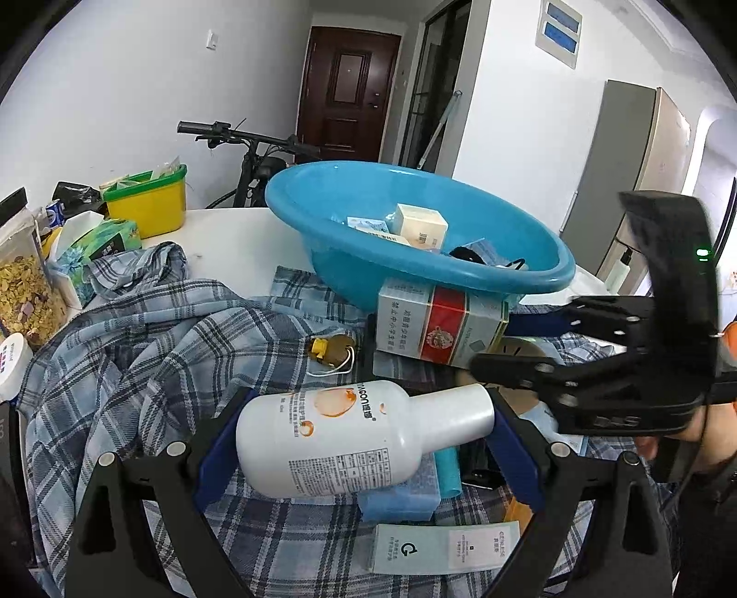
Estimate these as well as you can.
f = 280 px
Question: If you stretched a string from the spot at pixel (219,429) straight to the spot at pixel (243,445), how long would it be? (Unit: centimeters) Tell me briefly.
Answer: Somewhere around 1.0 centimeters.

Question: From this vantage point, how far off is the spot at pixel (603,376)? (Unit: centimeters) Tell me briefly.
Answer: It's roughly 10.0 centimeters from the lens.

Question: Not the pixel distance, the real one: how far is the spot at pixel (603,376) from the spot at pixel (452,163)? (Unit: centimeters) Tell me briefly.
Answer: The distance is about 159.8 centimeters.

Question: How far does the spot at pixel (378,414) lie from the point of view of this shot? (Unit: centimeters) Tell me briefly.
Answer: It's 8.3 centimeters away.

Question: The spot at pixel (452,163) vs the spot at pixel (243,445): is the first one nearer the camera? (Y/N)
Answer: N

